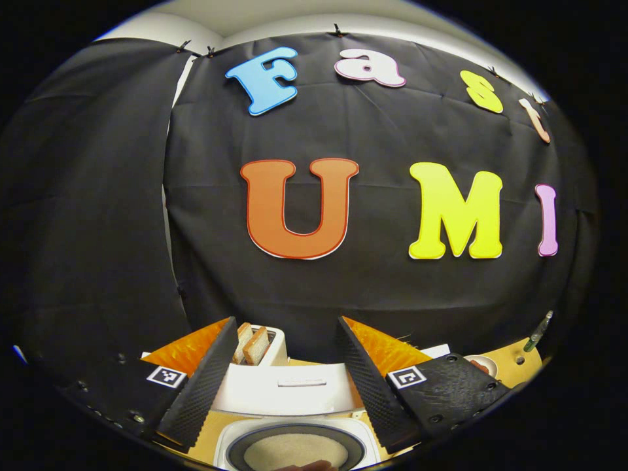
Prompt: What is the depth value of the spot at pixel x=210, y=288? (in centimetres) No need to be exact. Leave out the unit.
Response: 56

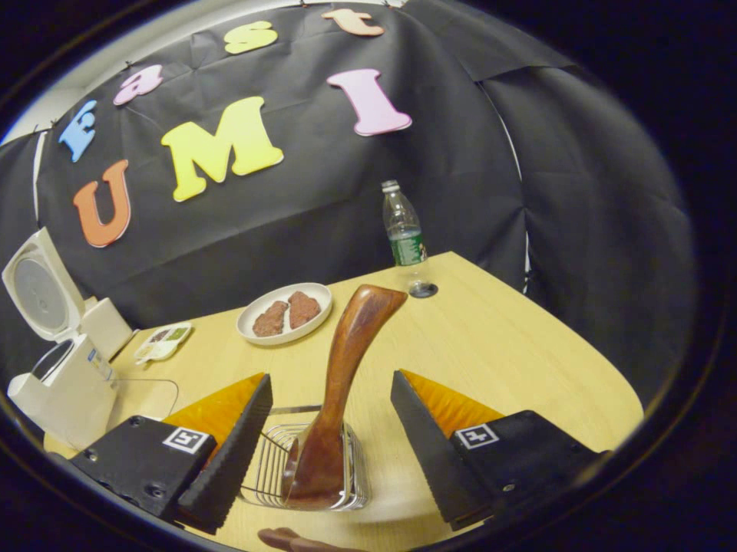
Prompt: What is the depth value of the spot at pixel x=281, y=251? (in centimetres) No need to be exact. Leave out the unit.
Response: 64

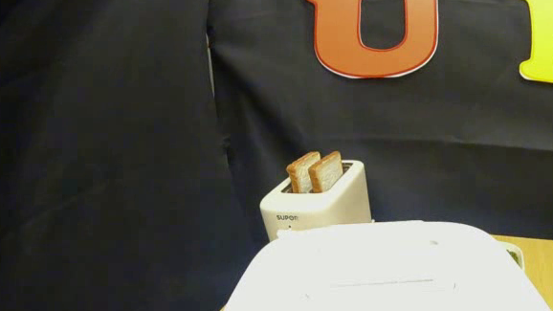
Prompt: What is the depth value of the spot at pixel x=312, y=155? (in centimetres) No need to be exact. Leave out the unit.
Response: 49

